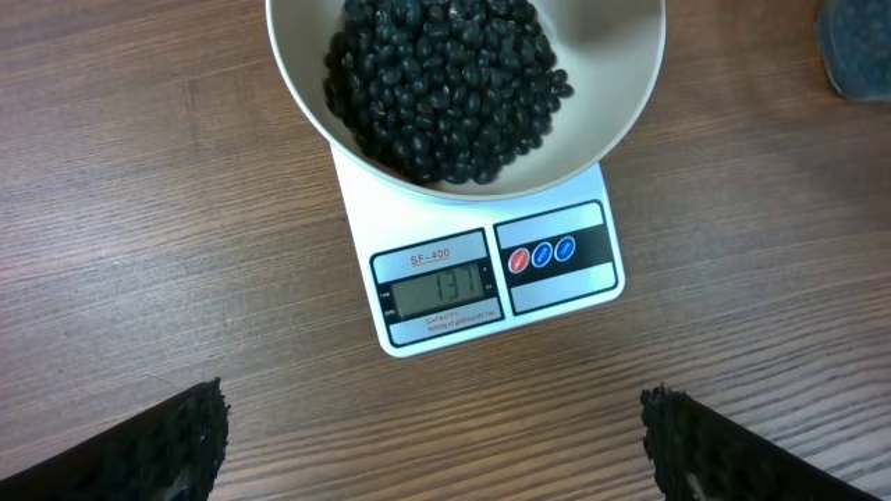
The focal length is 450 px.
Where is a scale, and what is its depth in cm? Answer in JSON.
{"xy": [481, 266], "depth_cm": 26.3}
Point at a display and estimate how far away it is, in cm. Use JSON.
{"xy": [450, 287], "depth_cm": 26.1}
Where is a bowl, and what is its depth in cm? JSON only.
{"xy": [604, 34], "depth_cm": 22.7}
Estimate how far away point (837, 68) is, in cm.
30.7
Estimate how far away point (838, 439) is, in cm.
29.7
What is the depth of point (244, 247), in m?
0.270
